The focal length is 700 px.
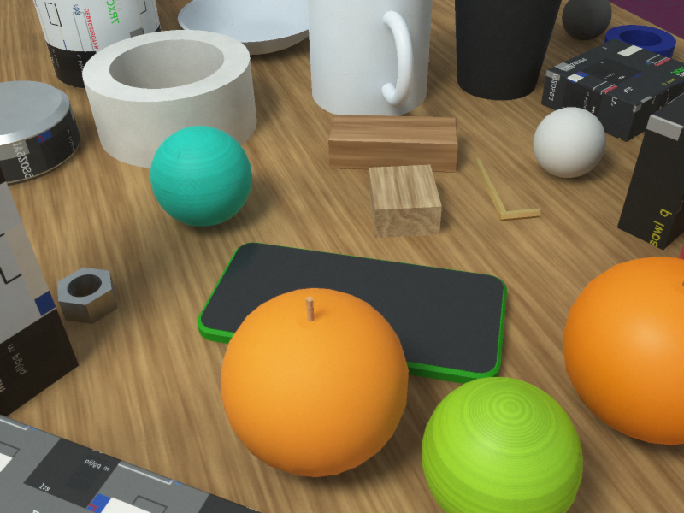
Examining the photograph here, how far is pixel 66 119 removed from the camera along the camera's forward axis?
454 mm

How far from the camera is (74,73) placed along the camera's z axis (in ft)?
1.735

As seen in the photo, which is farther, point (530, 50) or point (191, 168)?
point (530, 50)

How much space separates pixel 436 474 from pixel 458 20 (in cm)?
36.0

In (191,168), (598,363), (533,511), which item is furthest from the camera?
(191,168)

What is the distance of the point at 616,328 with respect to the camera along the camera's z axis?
26.0 cm

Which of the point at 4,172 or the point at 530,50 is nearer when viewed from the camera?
the point at 4,172

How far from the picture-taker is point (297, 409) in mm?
240

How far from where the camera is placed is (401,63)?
0.439 metres

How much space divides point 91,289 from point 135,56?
8.02 inches

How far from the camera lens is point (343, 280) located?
0.358m

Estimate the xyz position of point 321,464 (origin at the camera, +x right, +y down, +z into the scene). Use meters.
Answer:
(-0.007, 0.074, 0.250)

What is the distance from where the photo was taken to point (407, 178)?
408 millimetres

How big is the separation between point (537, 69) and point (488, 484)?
367 mm

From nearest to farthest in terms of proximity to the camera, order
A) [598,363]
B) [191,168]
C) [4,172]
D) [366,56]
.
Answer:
[598,363], [191,168], [4,172], [366,56]

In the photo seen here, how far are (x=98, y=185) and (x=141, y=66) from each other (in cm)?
10.7

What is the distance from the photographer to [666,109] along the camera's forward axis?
0.356 m

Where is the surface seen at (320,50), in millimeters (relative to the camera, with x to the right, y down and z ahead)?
(-15, -143, 486)

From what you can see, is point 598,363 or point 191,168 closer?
point 598,363

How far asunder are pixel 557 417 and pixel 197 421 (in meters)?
0.151

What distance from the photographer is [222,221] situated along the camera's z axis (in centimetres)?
39.7

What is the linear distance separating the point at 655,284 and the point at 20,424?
0.241m

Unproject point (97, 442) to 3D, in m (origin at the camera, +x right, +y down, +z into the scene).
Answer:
(-0.103, 0.079, 0.296)
